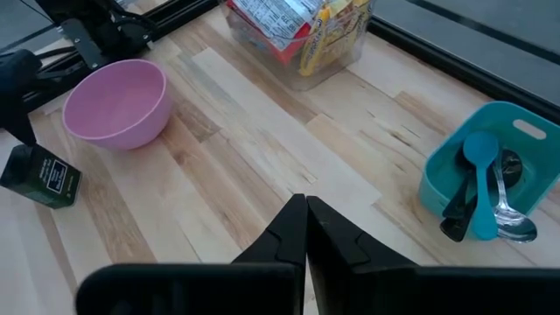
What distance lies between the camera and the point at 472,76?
415 millimetres

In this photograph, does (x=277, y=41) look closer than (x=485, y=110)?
No

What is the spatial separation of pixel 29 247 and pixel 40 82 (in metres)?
0.294

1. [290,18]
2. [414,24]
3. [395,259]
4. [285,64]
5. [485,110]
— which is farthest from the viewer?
[414,24]

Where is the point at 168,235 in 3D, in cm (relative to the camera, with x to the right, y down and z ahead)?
(-14.2, 9.7, 35.9)

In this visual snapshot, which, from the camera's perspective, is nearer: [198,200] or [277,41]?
[198,200]

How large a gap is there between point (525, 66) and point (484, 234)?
5.825ft

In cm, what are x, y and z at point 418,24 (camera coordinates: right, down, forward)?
(86.4, -84.1, 176.3)

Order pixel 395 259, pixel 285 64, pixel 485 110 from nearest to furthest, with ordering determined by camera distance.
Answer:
1. pixel 395 259
2. pixel 485 110
3. pixel 285 64

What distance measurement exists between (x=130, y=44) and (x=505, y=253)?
66.3cm

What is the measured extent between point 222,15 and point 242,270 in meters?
0.656

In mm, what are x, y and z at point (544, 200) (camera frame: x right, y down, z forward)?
(305, 48, 325)

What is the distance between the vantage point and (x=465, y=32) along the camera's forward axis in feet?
5.507

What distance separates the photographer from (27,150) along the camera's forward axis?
0.352 meters

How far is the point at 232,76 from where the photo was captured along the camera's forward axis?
495 mm

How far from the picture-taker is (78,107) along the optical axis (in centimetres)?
41.3

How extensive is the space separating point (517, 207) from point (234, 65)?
0.455 m

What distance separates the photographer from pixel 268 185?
379mm

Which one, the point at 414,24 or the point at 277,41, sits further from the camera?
the point at 414,24

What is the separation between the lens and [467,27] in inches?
66.95

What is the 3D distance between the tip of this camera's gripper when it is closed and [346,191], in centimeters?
26.3

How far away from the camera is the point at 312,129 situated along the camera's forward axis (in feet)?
1.366

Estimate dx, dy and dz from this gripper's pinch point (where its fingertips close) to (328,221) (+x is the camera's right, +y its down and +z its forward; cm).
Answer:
(0.3, -0.1, -2.9)

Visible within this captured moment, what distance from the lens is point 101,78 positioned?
43.5cm

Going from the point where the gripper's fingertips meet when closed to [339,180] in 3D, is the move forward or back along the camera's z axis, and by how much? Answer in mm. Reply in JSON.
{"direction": "forward", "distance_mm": 260}

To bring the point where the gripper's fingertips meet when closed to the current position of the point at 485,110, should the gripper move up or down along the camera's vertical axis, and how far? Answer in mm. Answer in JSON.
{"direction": "up", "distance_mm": 76}

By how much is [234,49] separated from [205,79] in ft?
0.281
